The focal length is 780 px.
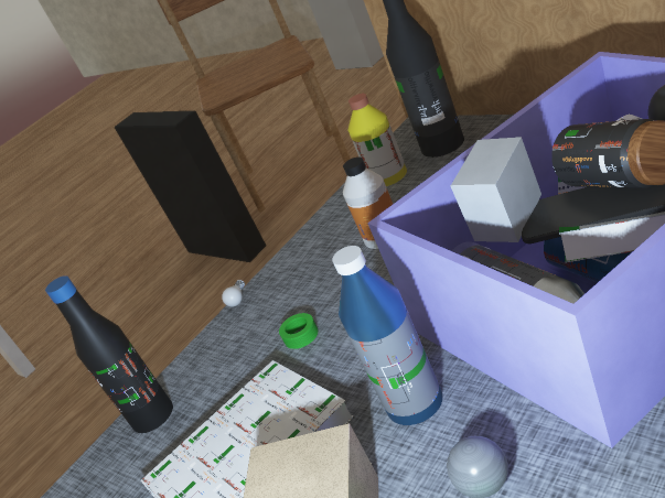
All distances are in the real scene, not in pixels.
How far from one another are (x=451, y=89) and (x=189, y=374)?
680 millimetres

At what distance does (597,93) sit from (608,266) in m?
0.273

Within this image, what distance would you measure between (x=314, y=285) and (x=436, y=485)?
42.3 centimetres

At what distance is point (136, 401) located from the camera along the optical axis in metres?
0.978

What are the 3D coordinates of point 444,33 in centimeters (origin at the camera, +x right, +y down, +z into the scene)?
(18.9, -36.2, 130.3)

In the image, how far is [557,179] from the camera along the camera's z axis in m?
1.014

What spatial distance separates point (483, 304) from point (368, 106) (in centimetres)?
55.6

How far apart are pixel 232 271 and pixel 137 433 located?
1.727 m

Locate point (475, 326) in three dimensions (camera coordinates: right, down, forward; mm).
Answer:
(150, 81, 811)

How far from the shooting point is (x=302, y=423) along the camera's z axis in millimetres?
869

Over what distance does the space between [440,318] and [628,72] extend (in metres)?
0.402

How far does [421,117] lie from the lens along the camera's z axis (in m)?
1.262

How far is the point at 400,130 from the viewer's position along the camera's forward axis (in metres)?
1.432

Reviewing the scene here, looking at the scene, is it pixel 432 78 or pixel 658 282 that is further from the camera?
pixel 432 78

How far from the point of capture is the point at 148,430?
1.003 meters

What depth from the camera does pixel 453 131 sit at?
1283mm

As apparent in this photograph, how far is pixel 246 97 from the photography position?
9.104 feet

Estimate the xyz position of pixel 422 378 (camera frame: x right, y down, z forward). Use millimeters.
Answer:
(95, 137, 820)

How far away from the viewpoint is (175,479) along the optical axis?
874 millimetres
